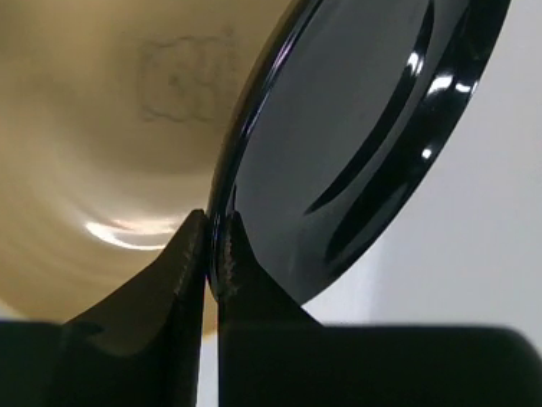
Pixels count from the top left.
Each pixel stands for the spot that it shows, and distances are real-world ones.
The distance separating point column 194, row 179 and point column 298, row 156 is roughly 72 millimeters.
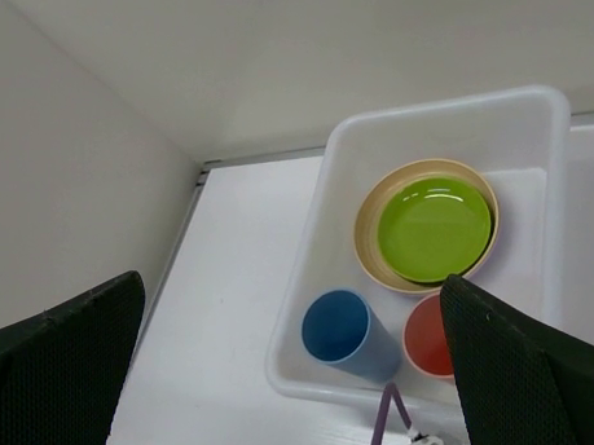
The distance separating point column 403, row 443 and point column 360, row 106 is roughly 488 millimeters.
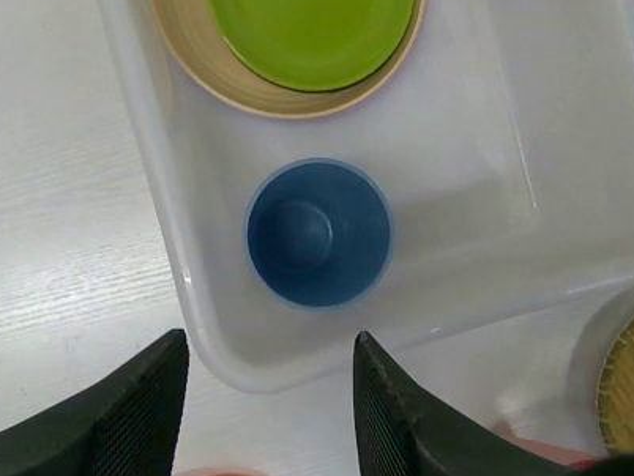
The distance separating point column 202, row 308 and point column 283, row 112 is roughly 166 millimeters.
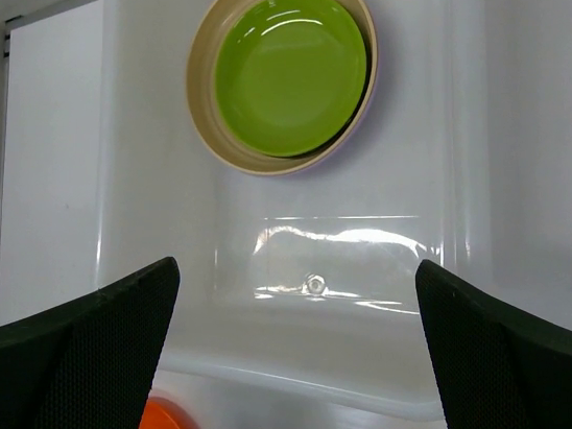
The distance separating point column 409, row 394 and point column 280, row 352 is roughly 100 millimeters.
